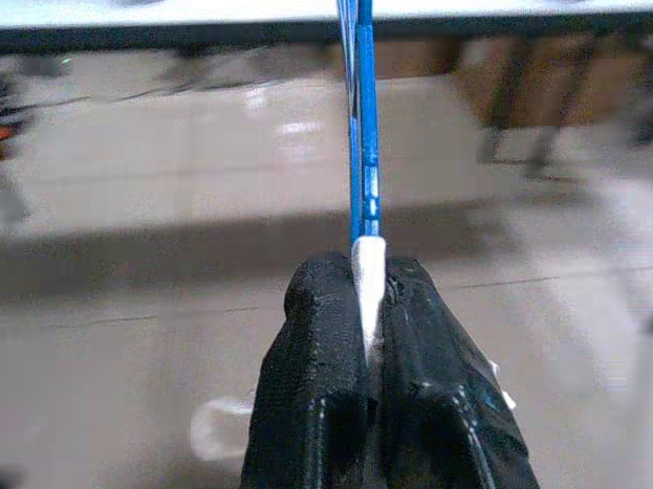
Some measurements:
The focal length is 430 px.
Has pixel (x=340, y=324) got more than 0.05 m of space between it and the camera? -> yes
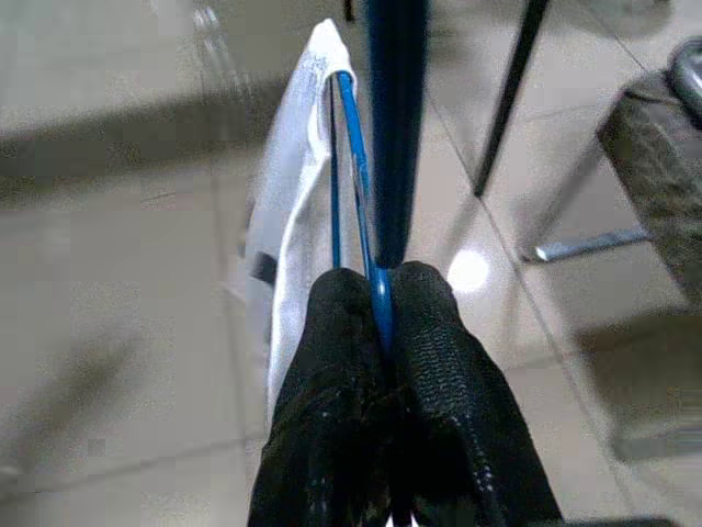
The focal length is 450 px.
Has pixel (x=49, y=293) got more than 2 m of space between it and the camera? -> no
